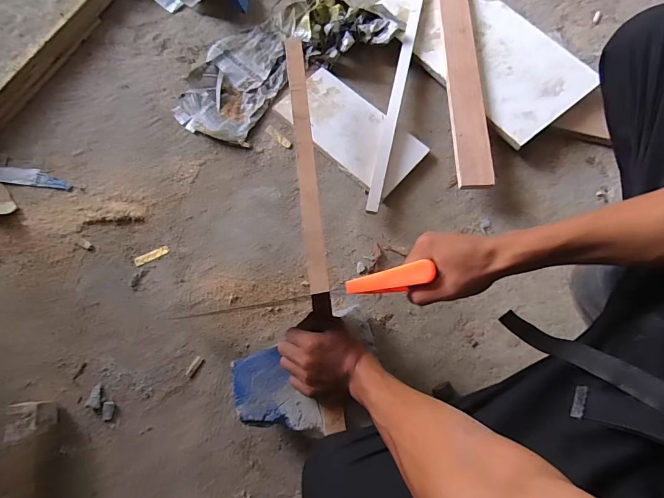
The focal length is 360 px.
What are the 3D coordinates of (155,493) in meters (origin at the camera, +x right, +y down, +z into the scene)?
(-0.251, 0.347, 0.513)

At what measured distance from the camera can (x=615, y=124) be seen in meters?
0.433

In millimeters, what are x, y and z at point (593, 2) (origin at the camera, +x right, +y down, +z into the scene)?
(582, -547, 802)

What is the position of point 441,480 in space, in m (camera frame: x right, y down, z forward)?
(0.073, 0.154, 0.239)

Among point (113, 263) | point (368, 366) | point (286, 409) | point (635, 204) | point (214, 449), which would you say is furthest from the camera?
point (113, 263)

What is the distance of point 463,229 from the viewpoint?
2.078 ft

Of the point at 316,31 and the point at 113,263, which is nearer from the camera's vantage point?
the point at 113,263

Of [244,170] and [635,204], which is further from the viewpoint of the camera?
[244,170]

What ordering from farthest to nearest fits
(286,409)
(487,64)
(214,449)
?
(487,64)
(214,449)
(286,409)

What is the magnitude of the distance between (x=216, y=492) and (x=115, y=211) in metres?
0.472

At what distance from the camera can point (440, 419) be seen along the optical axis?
0.294 metres

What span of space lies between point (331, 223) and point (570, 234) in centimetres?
37.7

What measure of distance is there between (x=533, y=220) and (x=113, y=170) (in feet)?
2.473

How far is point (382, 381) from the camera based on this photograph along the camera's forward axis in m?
0.377

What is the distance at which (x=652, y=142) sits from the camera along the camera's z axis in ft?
1.347

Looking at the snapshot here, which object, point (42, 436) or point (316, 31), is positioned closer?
point (42, 436)

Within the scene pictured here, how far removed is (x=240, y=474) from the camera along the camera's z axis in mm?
520

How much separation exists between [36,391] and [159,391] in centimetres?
18.3

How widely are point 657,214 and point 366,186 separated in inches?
15.90

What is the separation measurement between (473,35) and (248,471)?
33.77 inches

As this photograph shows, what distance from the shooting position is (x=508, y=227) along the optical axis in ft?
2.063

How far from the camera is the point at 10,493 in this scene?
0.471 metres

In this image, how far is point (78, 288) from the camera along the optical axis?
0.589 meters
